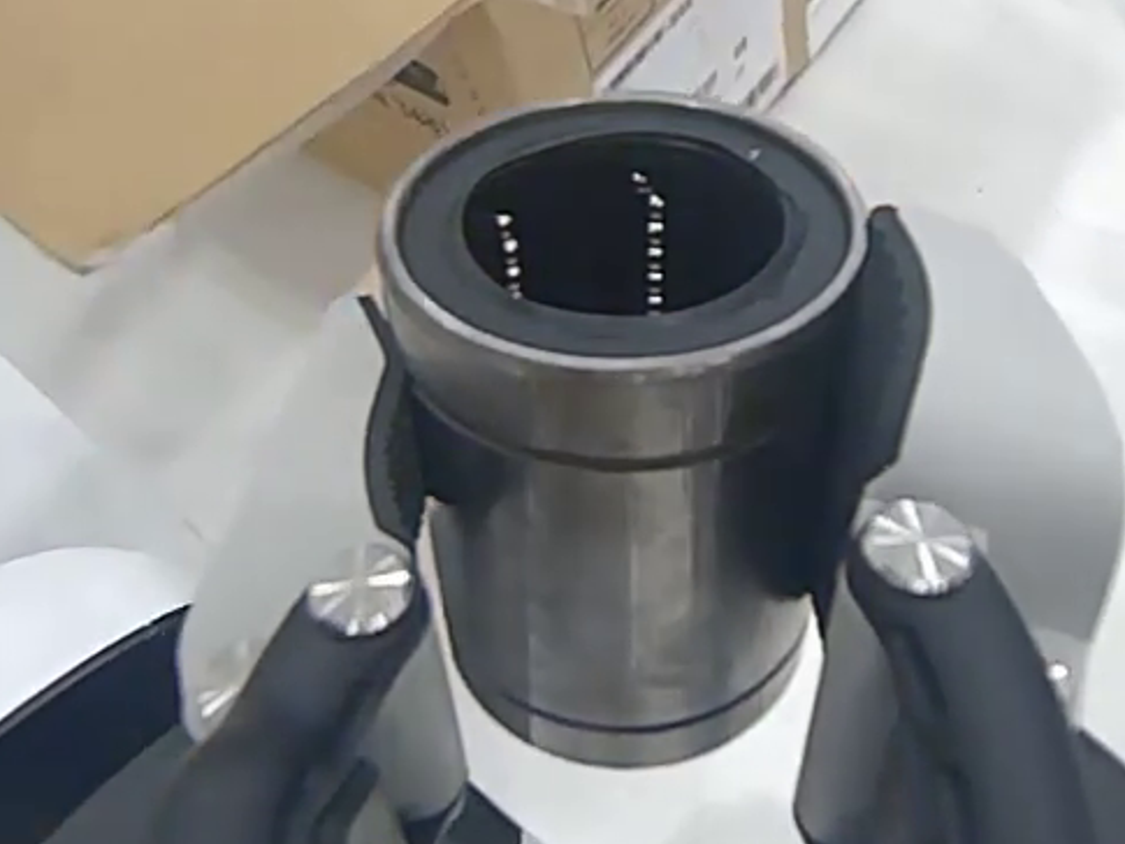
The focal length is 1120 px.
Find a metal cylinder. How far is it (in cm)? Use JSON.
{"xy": [583, 583], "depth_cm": 11.1}
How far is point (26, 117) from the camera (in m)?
0.248
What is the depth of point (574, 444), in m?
0.099
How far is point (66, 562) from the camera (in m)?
0.708
